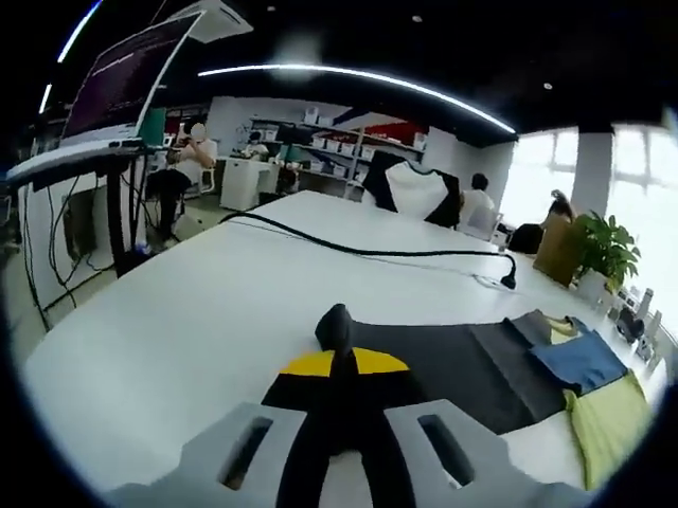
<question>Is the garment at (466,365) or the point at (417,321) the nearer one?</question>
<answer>the garment at (466,365)</answer>
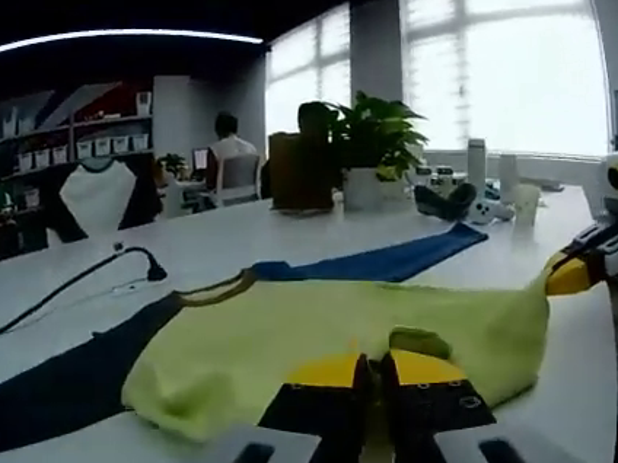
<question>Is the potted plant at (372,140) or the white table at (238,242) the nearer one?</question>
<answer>the white table</answer>
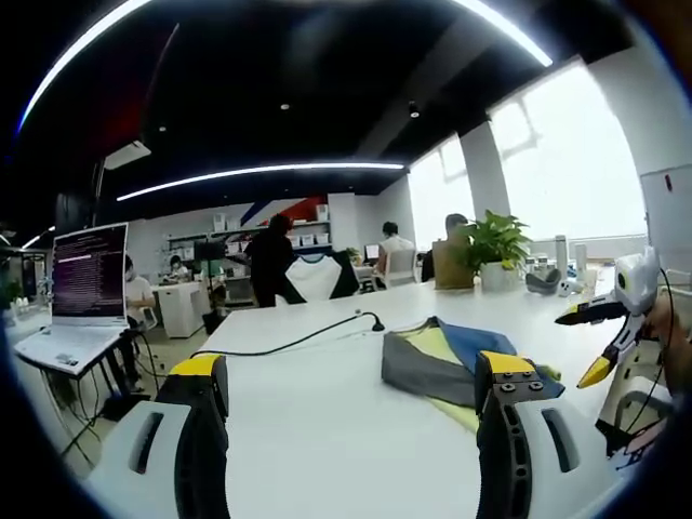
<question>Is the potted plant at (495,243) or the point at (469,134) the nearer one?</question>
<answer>the potted plant at (495,243)</answer>
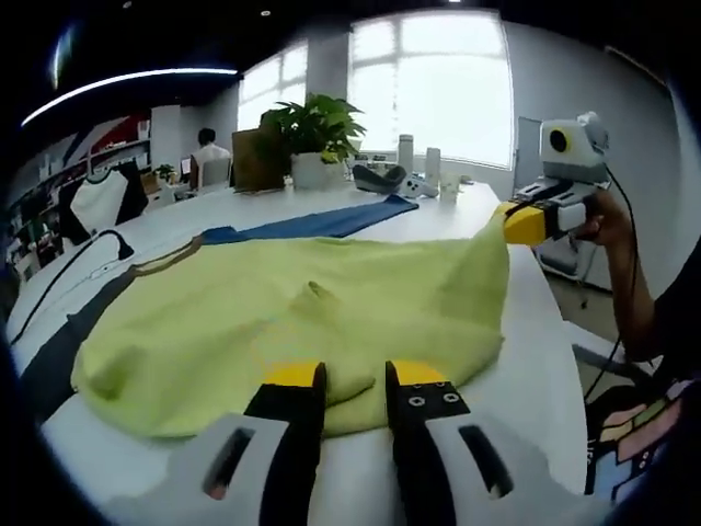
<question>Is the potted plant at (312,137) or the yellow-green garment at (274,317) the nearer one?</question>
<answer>the yellow-green garment</answer>
